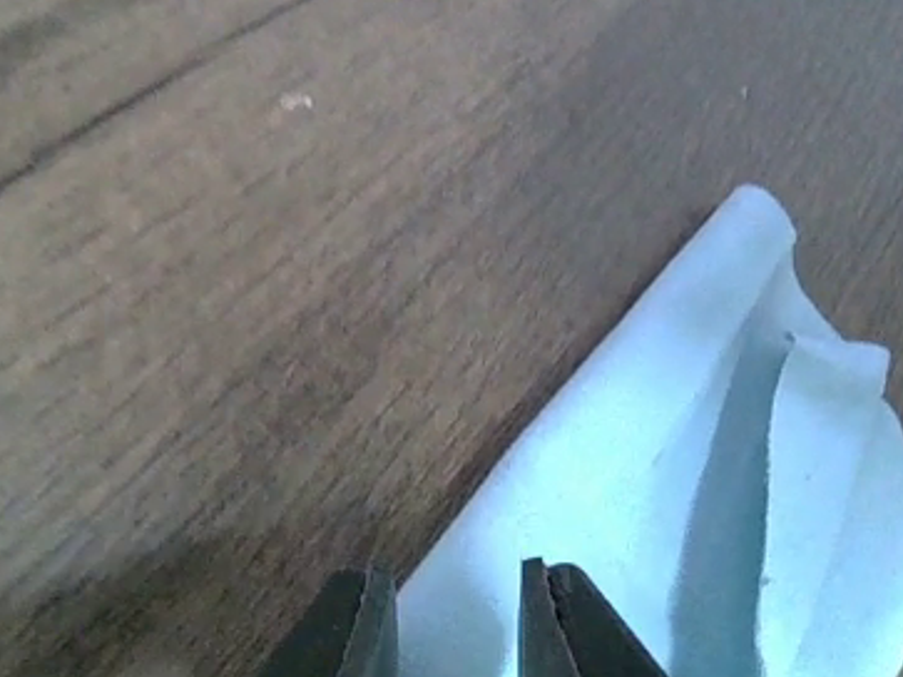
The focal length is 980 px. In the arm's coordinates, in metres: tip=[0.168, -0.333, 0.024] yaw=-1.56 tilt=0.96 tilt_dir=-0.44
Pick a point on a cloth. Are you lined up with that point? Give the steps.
Cloth: pixel (722, 466)
Going straight down, the gripper lands at: (395, 630)
Error right in the image ≈ 0.048 m
Error up in the image ≈ 0.021 m
Image right, in the arm's axes = (cos(yaw), sin(yaw)) = (cos(-1.56), sin(-1.56)) = (0.011, -1.000)
Image up, in the arm's axes = (-sin(yaw), cos(yaw)) = (1.000, 0.011)
Move = error right · image right + error up · image up = 0.048 · (0.011, -1.000) + 0.021 · (1.000, 0.011) = (0.022, -0.048) m
Goal = tip + move = (0.168, -0.333) + (0.022, -0.048) = (0.190, -0.381) m
Length of the move = √(0.022² + (-0.048)²) = 0.053 m
Lined up (within 0.02 m)? 0.053 ≥ 0.02, so no
